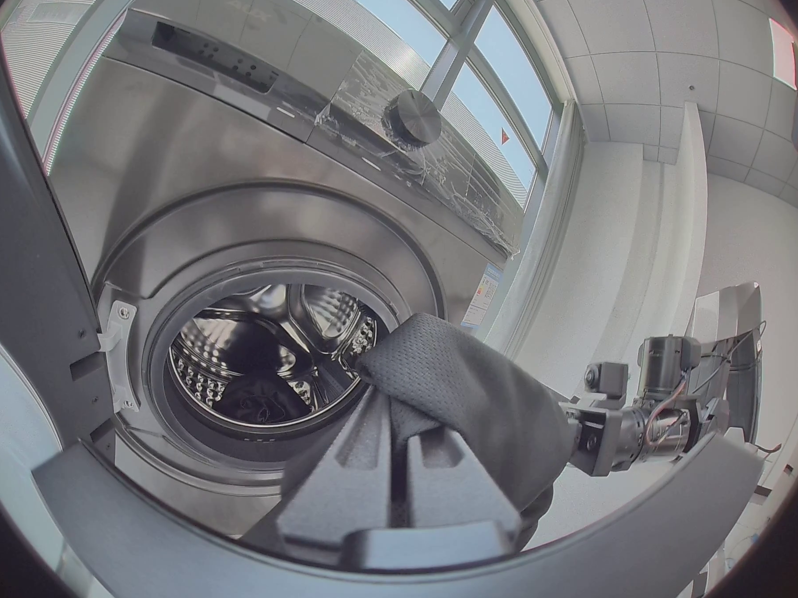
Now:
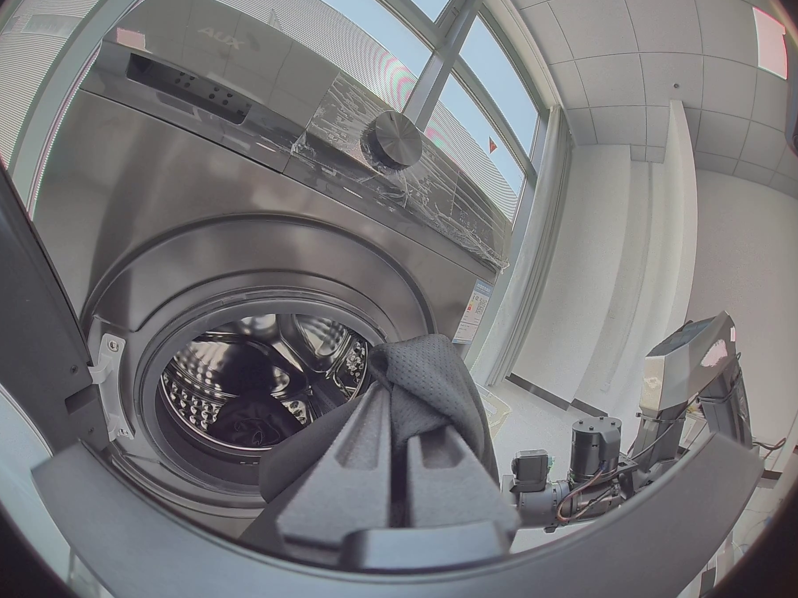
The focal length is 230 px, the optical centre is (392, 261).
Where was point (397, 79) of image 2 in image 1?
[411, 66]
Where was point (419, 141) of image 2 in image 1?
[438, 121]
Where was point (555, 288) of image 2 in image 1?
[561, 283]
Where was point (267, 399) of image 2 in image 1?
[273, 378]
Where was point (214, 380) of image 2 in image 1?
[221, 359]
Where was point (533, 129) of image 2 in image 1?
[546, 123]
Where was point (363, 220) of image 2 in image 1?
[381, 194]
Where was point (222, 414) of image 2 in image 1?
[227, 391]
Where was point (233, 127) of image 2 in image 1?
[257, 94]
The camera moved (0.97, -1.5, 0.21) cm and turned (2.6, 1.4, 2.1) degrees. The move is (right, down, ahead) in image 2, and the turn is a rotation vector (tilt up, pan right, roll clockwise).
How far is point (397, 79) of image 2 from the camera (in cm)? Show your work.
In image 1: (411, 66)
Lens distortion: too large to triangulate
Depth by eye ≈ 104.8 cm
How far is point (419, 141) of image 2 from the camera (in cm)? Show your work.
In image 1: (438, 121)
Lens distortion: too large to triangulate
Depth by eye ≈ 22.1 cm
